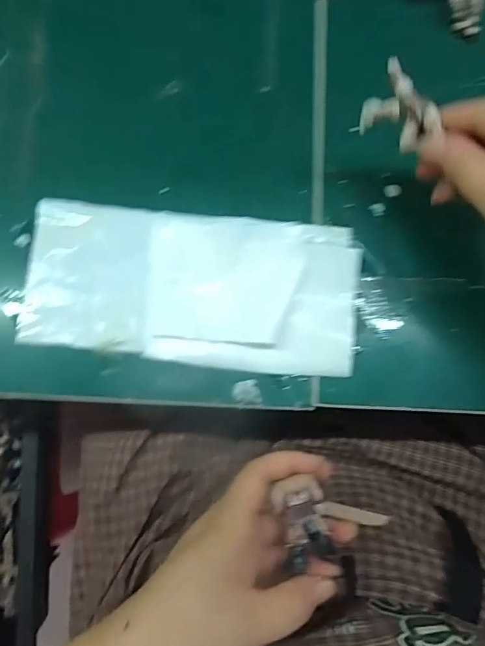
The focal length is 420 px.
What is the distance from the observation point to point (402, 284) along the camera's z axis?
0.296 metres

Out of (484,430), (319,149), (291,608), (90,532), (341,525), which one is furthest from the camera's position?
(484,430)

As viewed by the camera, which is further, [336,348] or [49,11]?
[49,11]

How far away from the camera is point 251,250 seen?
0.924 ft

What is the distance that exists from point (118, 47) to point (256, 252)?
0.625 ft

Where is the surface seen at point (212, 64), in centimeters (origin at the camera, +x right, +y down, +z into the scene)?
(-2.2, -19.3, 31.5)

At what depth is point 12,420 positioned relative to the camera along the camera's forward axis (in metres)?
0.474

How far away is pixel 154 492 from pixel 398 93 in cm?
35.1

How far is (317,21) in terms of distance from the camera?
323mm

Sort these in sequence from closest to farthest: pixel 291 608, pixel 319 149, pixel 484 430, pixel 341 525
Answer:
pixel 291 608 < pixel 341 525 < pixel 319 149 < pixel 484 430

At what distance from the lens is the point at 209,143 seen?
0.306 m

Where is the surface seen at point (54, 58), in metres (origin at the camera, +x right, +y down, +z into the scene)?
(-0.138, -0.195, 0.311)

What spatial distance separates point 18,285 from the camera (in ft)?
0.929

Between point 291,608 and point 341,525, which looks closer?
point 291,608

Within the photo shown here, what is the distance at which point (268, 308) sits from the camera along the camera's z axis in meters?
0.280

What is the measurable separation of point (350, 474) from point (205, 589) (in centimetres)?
20.9

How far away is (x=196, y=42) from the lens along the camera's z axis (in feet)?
1.042

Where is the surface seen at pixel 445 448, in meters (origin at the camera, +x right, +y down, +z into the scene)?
(0.193, 0.120, 0.402)

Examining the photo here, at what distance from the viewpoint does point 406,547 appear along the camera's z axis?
1.099 ft

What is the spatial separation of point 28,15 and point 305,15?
0.206m

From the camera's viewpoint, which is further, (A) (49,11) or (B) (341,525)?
(A) (49,11)

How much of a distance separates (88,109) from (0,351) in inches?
7.13

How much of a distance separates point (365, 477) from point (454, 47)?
1.201ft
